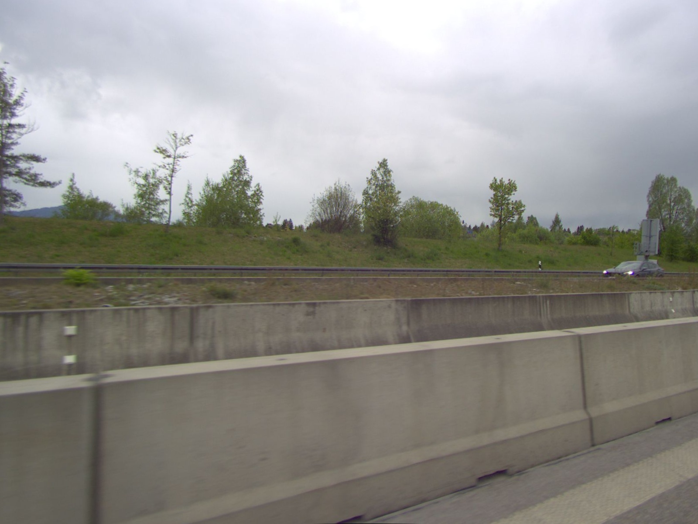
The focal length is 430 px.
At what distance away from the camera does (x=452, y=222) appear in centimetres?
4373

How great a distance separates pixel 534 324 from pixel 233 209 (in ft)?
91.3

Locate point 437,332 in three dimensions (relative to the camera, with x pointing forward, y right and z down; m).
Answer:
(7.54, 1.57, 1.21)

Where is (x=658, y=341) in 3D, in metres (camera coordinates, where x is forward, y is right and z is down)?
(4.20, 3.14, 0.77)

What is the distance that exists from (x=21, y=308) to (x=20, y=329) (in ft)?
1.52

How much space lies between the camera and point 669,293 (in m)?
11.8

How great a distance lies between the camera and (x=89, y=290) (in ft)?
20.3

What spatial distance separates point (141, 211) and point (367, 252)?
1564 cm

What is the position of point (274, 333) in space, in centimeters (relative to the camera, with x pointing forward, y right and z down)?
(623, -106, 98)

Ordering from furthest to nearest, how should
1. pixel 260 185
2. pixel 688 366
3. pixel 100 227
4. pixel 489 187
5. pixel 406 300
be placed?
pixel 489 187
pixel 260 185
pixel 100 227
pixel 406 300
pixel 688 366

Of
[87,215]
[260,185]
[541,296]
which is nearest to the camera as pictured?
[541,296]

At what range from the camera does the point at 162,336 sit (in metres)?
5.50

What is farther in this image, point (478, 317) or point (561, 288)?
point (561, 288)

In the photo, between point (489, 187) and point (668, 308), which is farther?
point (489, 187)

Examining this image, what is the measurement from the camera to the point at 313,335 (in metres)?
6.49

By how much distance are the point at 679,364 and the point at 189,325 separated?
5679 millimetres

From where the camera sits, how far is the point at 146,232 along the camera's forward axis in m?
25.4

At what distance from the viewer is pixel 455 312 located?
25.9 feet

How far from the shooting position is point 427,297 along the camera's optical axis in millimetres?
7926

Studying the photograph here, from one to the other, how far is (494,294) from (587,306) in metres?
2.80

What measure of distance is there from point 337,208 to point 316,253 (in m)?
8.90

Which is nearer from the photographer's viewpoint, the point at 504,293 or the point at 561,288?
the point at 504,293

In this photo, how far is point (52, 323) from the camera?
4986 mm
